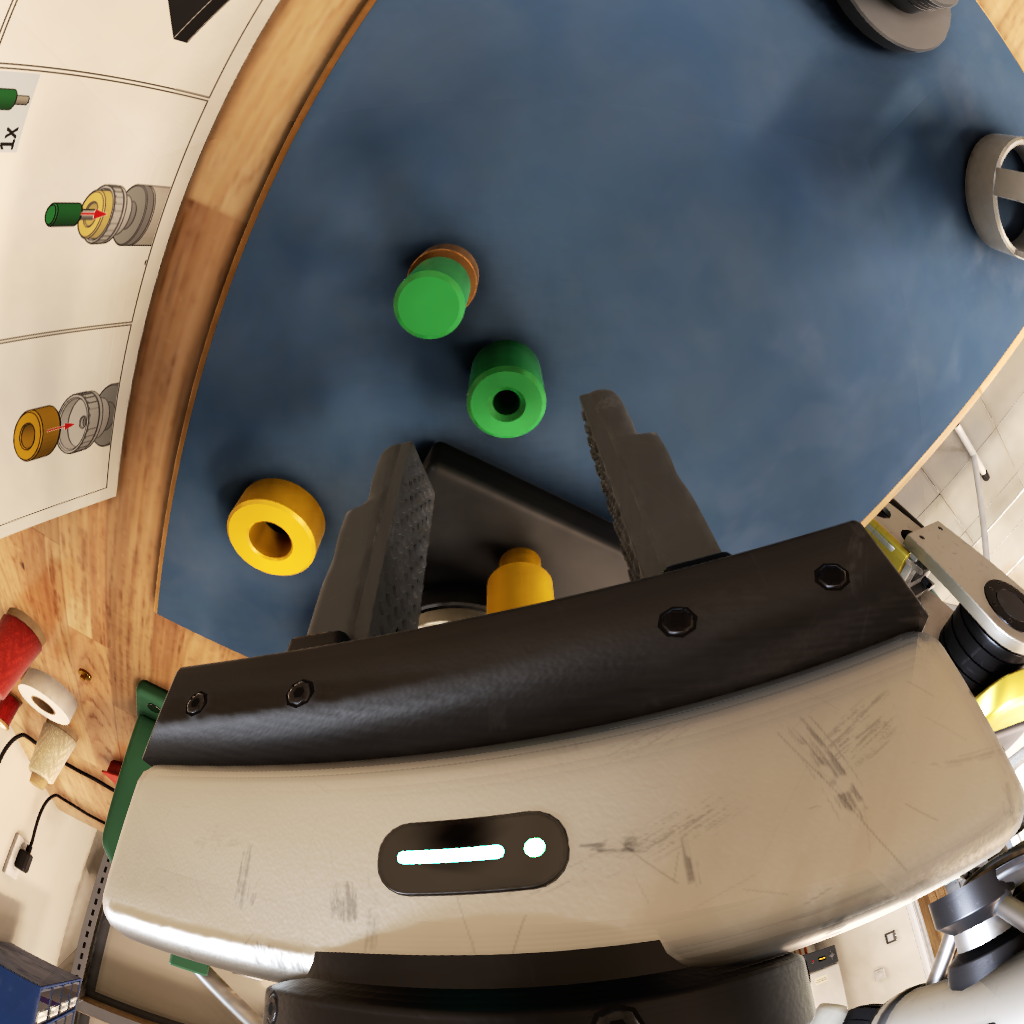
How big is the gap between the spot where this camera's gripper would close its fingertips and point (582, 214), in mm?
91

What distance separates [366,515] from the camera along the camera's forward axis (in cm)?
12.1

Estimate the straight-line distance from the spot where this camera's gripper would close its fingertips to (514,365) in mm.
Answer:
33

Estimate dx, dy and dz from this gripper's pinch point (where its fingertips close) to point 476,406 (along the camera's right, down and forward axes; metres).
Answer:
(-0.009, -0.016, 0.022)

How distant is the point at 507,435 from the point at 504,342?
1.45 inches

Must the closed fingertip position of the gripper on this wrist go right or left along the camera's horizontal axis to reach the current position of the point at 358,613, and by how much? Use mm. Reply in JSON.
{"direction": "left", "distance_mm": 27}

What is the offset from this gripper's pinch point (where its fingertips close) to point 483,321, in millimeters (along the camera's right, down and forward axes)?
(-8, -52, 36)

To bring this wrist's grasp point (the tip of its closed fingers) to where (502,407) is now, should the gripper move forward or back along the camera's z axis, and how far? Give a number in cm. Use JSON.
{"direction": "forward", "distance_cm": 3.1}

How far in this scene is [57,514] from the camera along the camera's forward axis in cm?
20.1

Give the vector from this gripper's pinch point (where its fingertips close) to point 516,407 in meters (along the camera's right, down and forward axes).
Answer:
(0.004, -0.017, 0.028)

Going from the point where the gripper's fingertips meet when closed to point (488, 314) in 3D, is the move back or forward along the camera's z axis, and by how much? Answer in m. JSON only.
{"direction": "forward", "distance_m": 0.034}

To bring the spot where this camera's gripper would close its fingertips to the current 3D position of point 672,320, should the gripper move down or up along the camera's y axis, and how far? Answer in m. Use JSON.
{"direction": "up", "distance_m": 0.055}

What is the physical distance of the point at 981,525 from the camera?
109.8cm

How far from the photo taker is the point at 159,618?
0.302 metres

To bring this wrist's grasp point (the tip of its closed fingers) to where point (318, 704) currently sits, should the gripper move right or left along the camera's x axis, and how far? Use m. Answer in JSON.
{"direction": "left", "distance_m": 0.023}

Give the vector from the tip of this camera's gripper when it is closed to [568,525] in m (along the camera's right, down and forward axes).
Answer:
(0.026, 0.025, 0.067)

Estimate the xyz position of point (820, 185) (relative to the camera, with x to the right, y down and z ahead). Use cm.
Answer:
(11.9, -12.6, 15.0)

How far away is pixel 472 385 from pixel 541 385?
0.023 meters

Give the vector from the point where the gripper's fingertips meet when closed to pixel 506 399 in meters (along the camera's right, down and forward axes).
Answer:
(0.000, -0.022, 0.037)

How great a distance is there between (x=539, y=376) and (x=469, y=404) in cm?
2.6
